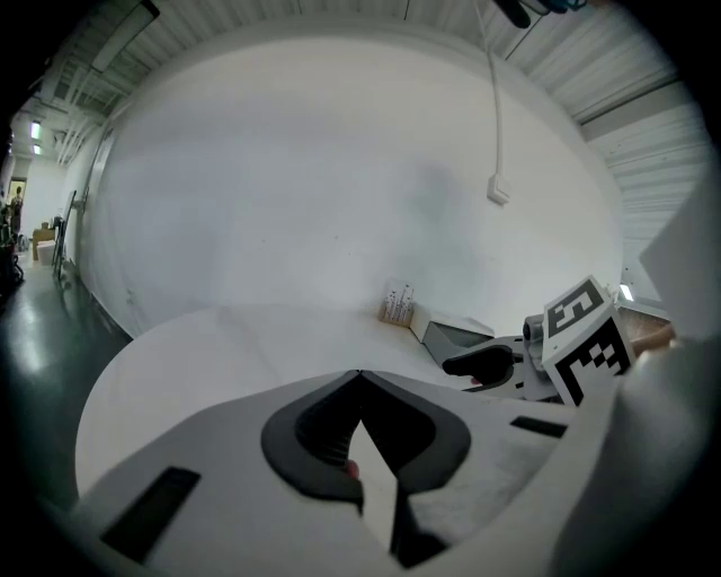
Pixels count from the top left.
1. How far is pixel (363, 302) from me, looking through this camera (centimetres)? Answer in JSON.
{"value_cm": 54.9}
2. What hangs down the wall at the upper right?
It is a white cable or conduit leading to a small white wall box.
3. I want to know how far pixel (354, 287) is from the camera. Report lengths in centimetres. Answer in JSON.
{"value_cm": 54.2}
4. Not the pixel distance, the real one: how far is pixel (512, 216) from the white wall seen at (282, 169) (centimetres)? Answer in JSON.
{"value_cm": 87.0}
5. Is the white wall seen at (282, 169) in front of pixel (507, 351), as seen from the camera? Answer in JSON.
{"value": false}
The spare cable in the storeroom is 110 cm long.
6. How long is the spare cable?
110 cm
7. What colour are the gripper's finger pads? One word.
Black
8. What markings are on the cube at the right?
It has black and white square marker patterns on its faces.
